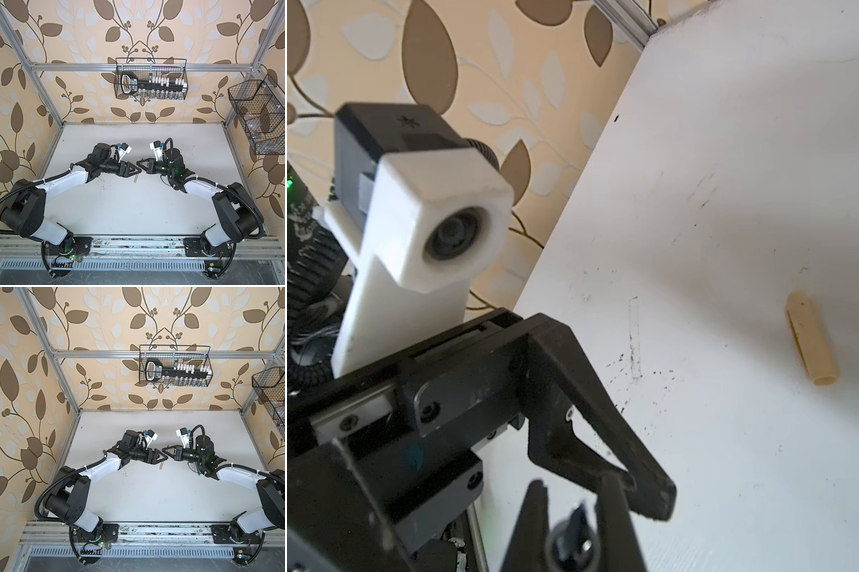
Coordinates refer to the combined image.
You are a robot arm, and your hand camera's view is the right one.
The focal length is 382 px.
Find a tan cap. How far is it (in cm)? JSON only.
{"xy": [813, 338], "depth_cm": 23.2}
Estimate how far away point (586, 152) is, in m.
0.725
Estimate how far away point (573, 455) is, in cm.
17.0
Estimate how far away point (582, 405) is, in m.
0.150
